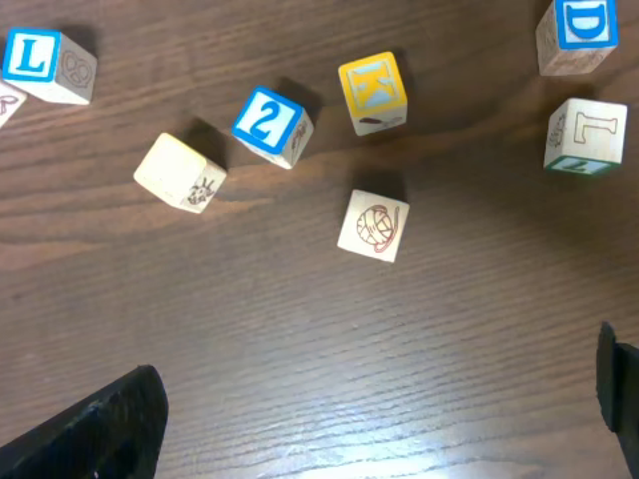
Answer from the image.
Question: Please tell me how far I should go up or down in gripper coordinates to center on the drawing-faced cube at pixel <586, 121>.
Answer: Up 1.3 inches.

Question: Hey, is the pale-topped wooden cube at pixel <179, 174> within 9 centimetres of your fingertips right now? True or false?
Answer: False.

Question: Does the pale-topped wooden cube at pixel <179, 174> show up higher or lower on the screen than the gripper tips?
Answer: Higher.

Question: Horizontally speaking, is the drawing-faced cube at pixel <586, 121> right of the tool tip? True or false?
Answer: True.

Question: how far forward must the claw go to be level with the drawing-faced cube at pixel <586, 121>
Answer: Roughly 6.0 inches.

